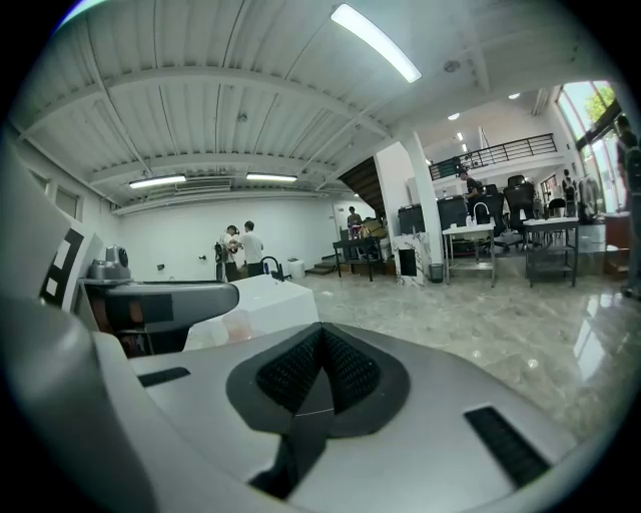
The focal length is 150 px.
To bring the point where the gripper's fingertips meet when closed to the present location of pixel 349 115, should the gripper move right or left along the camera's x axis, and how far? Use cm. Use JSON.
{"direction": "right", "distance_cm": 49.3}

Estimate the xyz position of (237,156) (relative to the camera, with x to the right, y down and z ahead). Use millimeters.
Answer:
(-1922, -2270, 2896)

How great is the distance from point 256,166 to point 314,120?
2109 mm

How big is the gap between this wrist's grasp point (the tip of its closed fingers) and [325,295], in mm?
3294

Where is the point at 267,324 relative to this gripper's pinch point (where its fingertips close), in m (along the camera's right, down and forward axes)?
(-0.428, 0.511, 1.038)

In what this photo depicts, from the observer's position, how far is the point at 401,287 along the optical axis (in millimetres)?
2795

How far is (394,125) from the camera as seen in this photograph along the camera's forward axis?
2619mm

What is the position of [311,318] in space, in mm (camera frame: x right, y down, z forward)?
(-85, 578, 1333)

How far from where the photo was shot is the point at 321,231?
659.6cm

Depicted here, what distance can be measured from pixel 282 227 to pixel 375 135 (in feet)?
13.80

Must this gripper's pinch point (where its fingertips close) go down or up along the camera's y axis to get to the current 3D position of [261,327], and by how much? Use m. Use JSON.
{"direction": "down", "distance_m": 0.529}

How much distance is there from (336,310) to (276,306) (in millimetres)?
1476

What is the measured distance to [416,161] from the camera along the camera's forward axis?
8.371 ft

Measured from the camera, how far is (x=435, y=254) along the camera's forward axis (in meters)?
2.65

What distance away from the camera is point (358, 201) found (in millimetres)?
7403

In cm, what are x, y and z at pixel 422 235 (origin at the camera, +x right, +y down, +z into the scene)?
(185.3, -35.2, 248.9)

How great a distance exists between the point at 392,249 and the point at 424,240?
1402mm

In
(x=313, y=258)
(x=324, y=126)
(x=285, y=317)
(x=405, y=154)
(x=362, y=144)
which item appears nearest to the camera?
(x=285, y=317)

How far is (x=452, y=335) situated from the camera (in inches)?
45.69

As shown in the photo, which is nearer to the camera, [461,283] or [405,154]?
[461,283]

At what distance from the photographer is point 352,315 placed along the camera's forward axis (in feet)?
7.12

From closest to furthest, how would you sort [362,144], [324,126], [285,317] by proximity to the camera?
[285,317] < [324,126] < [362,144]

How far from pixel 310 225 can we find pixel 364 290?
397.1 centimetres

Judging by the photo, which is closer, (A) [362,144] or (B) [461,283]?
(B) [461,283]

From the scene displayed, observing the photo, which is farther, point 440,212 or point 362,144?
point 362,144

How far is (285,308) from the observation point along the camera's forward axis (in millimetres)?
1227

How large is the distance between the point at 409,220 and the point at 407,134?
76.44 inches
